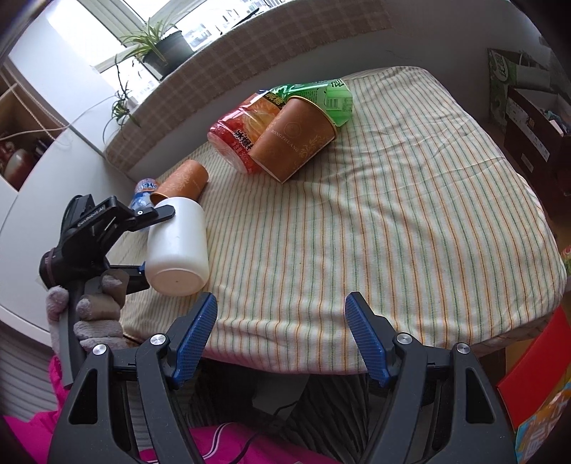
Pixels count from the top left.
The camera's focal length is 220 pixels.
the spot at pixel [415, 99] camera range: 20.4 centimeters
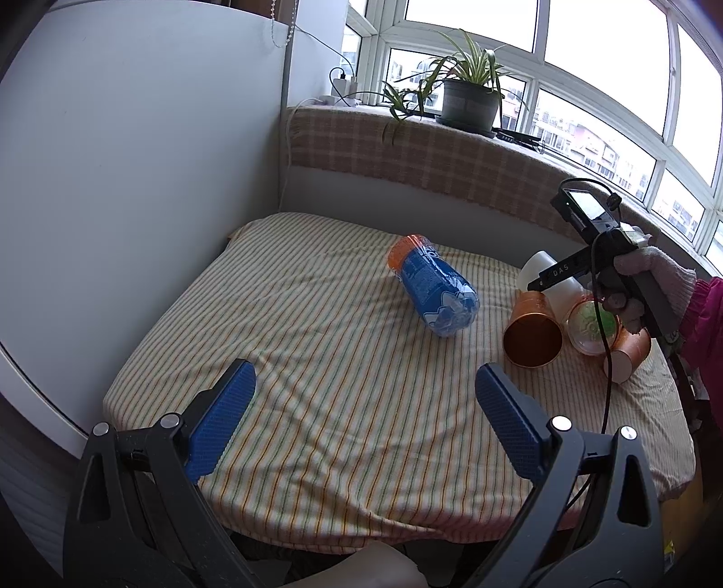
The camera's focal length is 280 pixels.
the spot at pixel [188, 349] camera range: 23.4 centimeters
